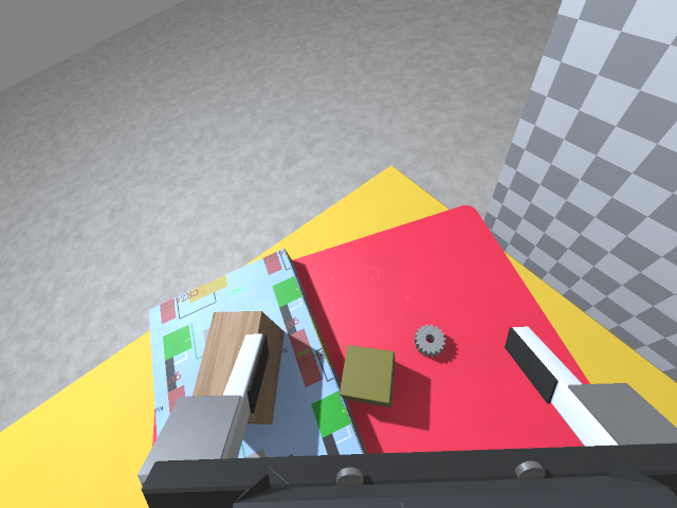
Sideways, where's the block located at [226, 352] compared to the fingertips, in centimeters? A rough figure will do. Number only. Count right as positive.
-10
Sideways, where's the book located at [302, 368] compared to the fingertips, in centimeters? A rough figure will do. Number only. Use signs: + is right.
-5
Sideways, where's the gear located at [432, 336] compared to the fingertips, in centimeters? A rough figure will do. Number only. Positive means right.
7
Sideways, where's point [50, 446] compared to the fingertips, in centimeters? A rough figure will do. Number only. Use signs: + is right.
-31
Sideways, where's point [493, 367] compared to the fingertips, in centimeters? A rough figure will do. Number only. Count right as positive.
12
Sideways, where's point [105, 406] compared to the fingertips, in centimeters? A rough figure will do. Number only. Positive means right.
-26
